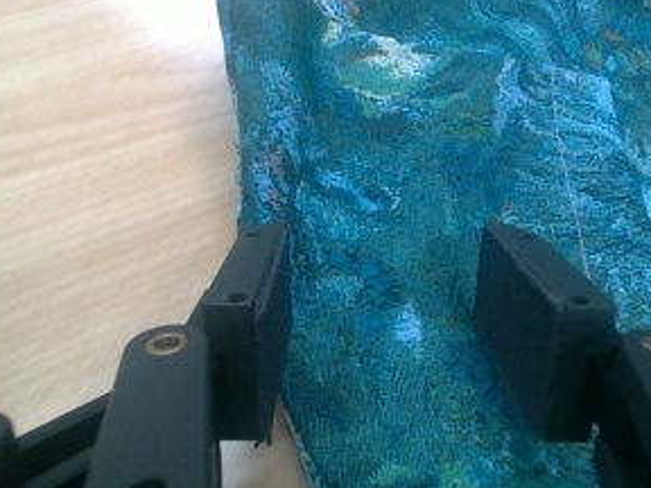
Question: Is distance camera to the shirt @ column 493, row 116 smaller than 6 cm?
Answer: no

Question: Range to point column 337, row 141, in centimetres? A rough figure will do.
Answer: 12 cm

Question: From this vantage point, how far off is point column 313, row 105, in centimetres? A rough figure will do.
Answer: 13 cm

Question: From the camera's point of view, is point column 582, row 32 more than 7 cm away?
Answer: yes

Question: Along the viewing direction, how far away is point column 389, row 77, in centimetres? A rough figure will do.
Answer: 13 cm

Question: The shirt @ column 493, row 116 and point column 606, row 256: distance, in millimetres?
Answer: 47 mm

